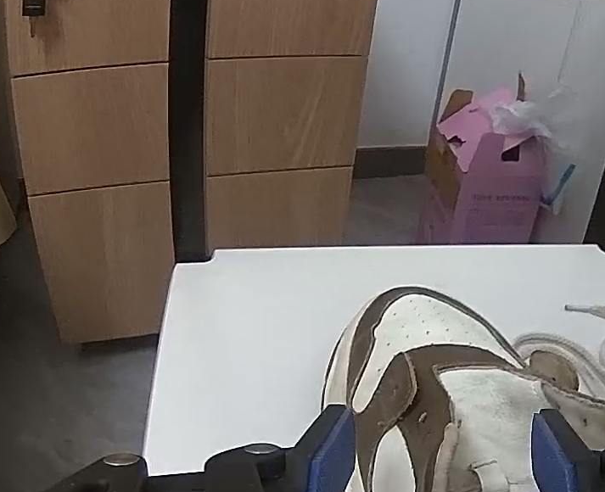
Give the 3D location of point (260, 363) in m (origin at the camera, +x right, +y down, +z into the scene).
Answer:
(-0.024, 0.063, 0.344)

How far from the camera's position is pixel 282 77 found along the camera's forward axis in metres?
0.696

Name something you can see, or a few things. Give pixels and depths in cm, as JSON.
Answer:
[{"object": "wooden drawer cabinet", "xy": [111, 110], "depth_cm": 66.8}, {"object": "white chair", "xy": [247, 314], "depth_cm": 37.5}, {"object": "pink carton", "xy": [489, 187], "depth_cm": 87.8}]

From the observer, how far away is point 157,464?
283 millimetres

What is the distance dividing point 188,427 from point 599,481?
0.244 m

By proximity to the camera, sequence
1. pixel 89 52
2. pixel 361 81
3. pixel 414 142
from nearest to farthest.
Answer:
pixel 89 52 → pixel 361 81 → pixel 414 142

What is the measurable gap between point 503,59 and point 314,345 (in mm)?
815

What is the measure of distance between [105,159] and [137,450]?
1.147 ft

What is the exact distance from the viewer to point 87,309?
814mm

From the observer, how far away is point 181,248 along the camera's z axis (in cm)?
41.5

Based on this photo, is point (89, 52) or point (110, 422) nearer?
point (89, 52)

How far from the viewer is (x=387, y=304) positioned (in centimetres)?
30.2

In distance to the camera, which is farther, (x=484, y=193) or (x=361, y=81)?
(x=484, y=193)

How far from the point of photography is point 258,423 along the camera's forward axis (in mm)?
309

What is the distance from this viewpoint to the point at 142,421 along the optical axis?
788mm

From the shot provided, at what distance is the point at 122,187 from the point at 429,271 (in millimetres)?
436

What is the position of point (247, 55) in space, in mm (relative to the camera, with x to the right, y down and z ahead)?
(-65, -205, 672)

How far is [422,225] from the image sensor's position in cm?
106.9
